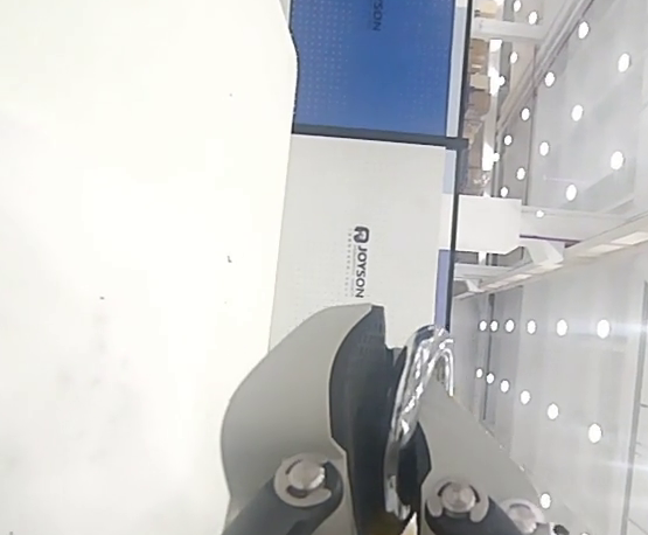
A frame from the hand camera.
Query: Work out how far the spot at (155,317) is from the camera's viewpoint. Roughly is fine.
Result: about 35 centimetres
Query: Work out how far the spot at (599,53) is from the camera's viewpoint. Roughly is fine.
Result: about 581 centimetres
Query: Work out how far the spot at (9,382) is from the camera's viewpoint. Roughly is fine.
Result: about 22 centimetres
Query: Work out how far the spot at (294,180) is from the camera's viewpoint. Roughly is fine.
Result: about 329 centimetres
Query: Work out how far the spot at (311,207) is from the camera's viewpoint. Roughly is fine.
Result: about 327 centimetres
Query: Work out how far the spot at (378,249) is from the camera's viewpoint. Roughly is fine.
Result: about 322 centimetres
